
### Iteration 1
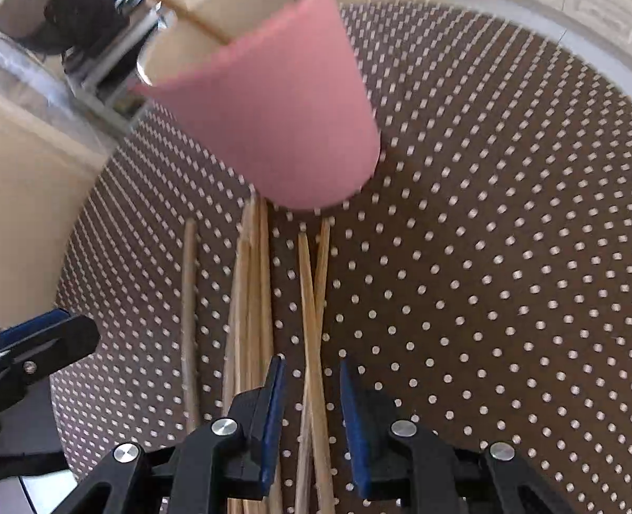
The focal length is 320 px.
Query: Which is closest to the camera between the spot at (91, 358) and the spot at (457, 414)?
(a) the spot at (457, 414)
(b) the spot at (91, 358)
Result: a
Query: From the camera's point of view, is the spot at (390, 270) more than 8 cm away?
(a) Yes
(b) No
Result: a

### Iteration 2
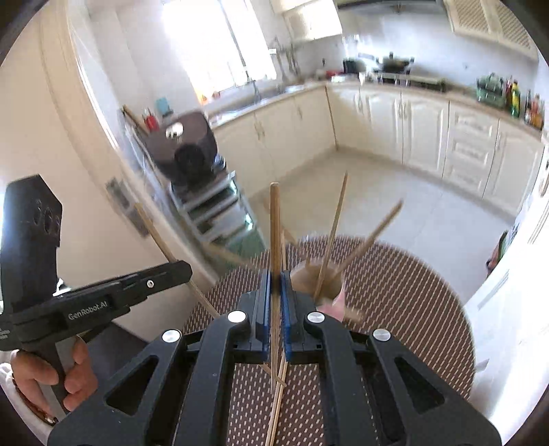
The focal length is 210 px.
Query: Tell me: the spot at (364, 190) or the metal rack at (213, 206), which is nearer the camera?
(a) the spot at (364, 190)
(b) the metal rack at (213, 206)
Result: b
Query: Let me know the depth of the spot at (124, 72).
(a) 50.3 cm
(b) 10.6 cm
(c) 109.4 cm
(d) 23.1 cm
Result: c
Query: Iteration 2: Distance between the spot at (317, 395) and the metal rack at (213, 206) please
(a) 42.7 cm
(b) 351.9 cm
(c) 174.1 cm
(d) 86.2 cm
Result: d
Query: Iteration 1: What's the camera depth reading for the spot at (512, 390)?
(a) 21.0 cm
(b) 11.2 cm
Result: b
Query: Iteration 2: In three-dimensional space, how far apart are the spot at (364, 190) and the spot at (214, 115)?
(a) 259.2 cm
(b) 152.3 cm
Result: b
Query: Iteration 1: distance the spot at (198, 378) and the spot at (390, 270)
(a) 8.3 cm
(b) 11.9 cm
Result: b
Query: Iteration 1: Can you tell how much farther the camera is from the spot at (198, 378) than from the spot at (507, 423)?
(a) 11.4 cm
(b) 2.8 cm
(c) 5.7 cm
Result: c
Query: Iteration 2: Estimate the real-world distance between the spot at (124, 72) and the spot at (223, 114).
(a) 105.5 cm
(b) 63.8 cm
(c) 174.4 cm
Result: a
